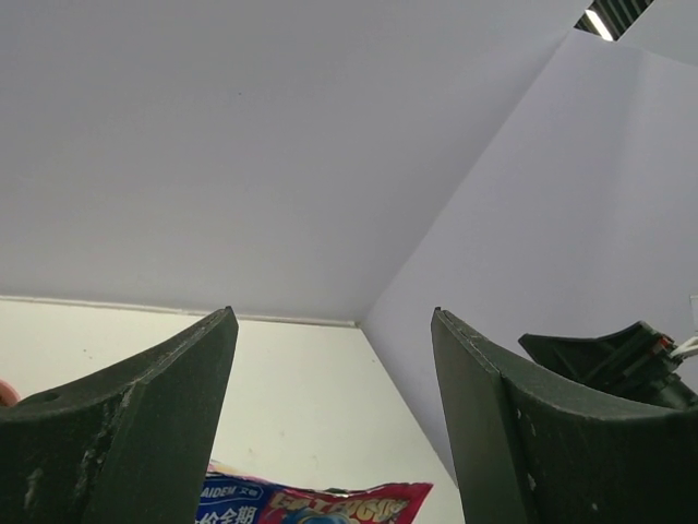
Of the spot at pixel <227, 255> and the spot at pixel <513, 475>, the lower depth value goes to the spot at pixel <513, 475>.
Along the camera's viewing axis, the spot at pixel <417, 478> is 36.6 inches out.
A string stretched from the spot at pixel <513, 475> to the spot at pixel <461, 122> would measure 40.3 inches.
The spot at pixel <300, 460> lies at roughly 32.0 inches from the camera.
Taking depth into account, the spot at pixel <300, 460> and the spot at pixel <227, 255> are 17.7 inches apart.
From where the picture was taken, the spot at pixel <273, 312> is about 44.6 inches away.
